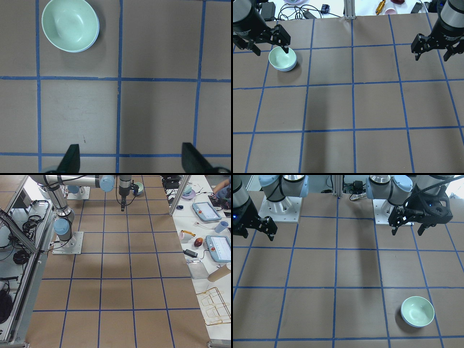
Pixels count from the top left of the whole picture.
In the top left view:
> Give me the depth of pixel (169, 94). Report lengths in mm.
511 mm
> the depth at pixel (39, 158) (mm)?
517 mm
> Find the depth of the green bowl near (69, 24). Report lengths in mm.
479 mm
> the depth at pixel (116, 66) (mm)?
501 mm
